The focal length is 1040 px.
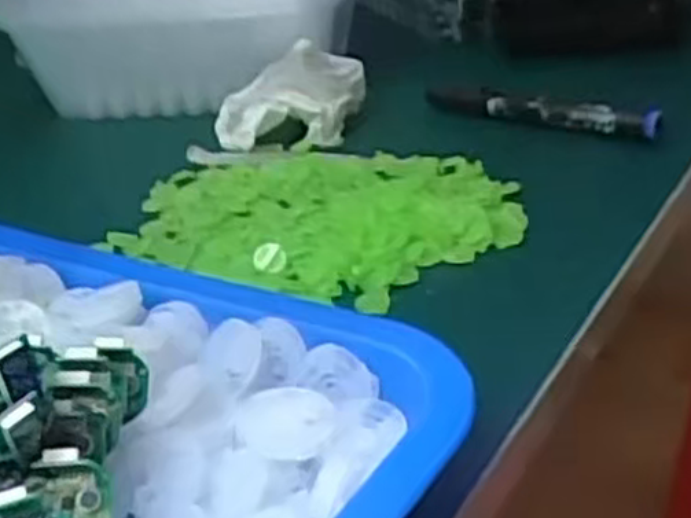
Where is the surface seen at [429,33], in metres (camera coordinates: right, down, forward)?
(0.050, -0.133, 0.612)

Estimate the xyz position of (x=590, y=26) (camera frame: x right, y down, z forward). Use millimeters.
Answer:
(150, -142, 634)

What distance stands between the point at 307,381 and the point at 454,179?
0.174 m

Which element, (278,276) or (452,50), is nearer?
(278,276)

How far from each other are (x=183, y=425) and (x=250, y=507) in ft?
0.128

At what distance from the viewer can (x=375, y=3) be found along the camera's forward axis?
1.901 ft

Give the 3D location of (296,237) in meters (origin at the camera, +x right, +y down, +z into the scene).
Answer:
(-0.021, -0.009, 0.443)

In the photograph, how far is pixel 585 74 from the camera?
2.171 ft

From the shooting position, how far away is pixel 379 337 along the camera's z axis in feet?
1.061

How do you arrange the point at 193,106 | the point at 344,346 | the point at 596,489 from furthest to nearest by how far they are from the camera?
the point at 596,489 > the point at 193,106 > the point at 344,346

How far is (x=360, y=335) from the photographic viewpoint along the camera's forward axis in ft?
1.063

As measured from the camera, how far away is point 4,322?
34.0 cm

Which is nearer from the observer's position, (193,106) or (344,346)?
(344,346)

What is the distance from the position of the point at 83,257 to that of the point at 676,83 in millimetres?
460

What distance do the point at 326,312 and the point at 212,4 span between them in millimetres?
265

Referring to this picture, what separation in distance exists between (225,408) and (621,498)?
3.358ft

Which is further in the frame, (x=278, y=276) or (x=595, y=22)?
(x=595, y=22)

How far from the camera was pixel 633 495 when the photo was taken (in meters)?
1.253

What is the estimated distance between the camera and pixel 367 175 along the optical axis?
0.490m

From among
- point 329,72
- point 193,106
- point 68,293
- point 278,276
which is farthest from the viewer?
point 193,106

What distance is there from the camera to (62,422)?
27.2cm

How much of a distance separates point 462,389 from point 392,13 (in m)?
0.344

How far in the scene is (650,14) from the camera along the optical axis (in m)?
0.632
